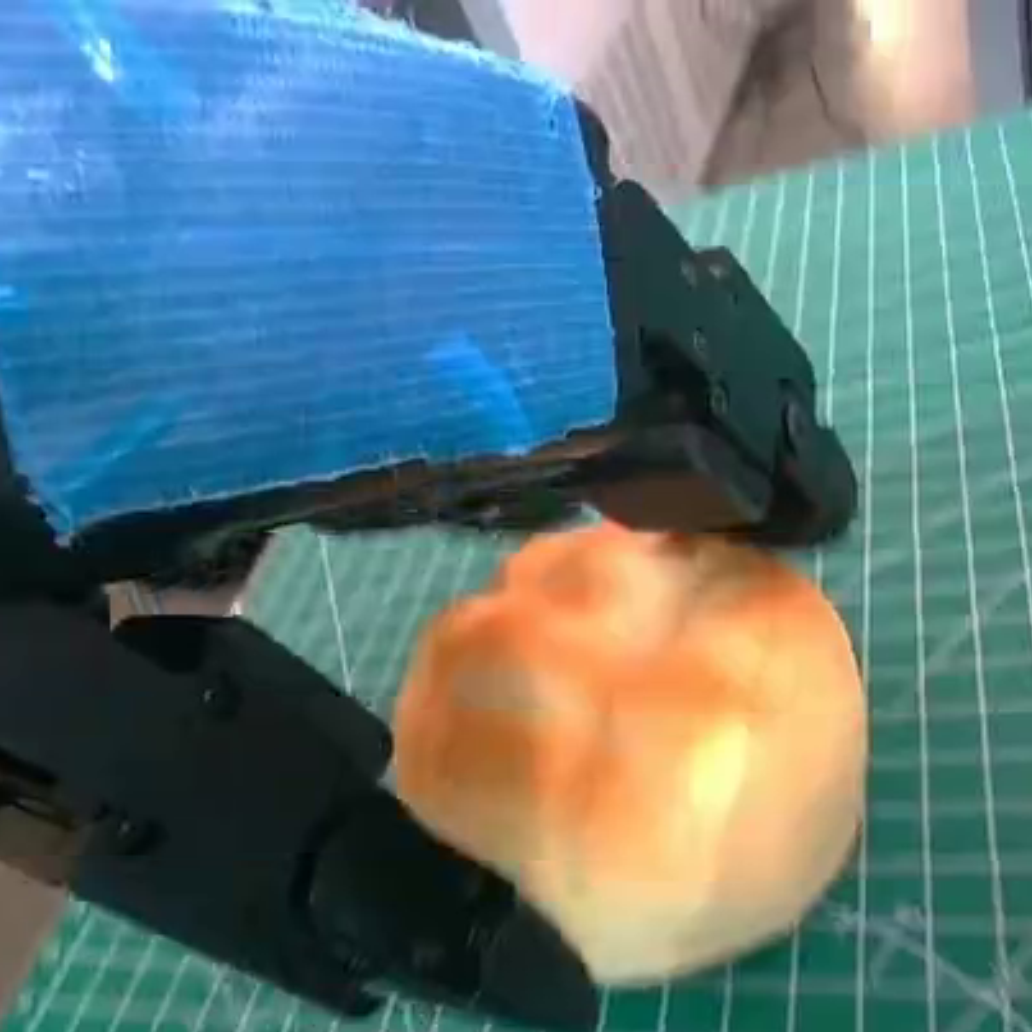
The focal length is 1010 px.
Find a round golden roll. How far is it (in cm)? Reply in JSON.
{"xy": [633, 728], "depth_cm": 12.6}
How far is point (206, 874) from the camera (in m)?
0.08
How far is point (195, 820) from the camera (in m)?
0.08
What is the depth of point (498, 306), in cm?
7.3
